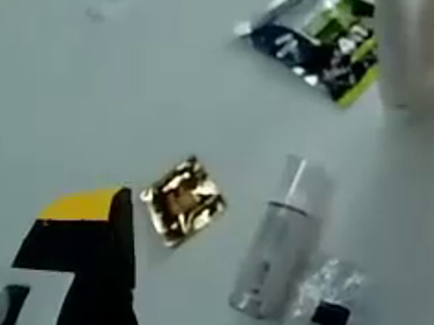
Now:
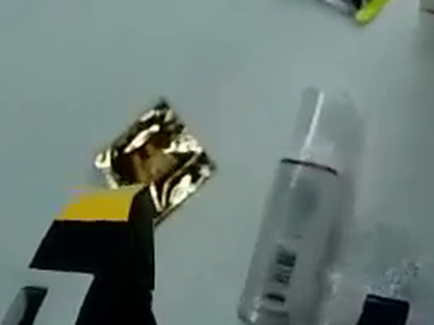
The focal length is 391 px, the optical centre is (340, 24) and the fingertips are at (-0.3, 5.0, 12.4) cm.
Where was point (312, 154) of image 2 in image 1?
[292, 201]
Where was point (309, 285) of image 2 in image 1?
[279, 288]
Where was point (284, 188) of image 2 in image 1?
[269, 222]
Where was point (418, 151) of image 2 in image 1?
[370, 206]
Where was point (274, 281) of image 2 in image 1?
[258, 283]
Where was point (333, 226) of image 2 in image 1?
[301, 253]
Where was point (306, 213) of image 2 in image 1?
[280, 239]
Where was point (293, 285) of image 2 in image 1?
[266, 285]
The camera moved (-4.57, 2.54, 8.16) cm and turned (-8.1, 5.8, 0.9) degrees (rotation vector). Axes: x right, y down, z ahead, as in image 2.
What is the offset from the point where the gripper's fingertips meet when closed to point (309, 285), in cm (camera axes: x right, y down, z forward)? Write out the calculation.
Match in image 1: (279, 288)
Lens distortion: too large to triangulate
Estimated depth ≈ 14.2 cm
Right of the camera ≈ -1.3 cm
Down from the camera ≈ 11.4 cm
From the fingertips = (right, down, depth) − fingertips = (-1.3, 11.4, 14.2) − (-0.3, 5.0, 12.4) = (-1.0, 6.4, 1.8) cm
Is that point where the fingertips would close? no
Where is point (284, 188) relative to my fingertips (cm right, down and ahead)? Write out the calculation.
Match in image 1: (269, 222)
Lens distortion: too large to triangulate
Estimated depth ≈ 16.4 cm
Right of the camera ≈ -2.5 cm
Down from the camera ≈ 7.4 cm
From the fingertips = (right, down, depth) − fingertips = (-2.5, 7.4, 16.4) − (-0.3, 5.0, 12.4) = (-2.2, 2.4, 4.0) cm
Is that point where the fingertips would close? no
